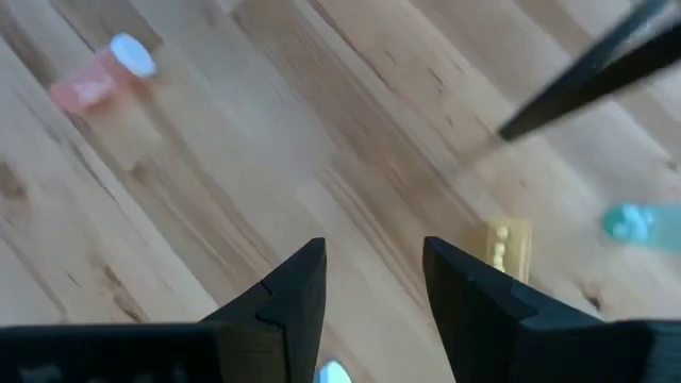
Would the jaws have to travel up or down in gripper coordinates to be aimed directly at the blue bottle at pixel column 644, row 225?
down
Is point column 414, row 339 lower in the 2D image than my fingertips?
yes
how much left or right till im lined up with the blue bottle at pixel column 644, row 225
161 millimetres right
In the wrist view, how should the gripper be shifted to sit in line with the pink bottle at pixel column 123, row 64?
152 millimetres left and 55 millimetres up
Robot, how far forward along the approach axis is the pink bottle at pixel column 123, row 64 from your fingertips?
135 millimetres
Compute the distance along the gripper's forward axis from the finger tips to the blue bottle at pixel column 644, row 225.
82 millimetres
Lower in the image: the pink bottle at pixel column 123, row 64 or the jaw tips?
the jaw tips
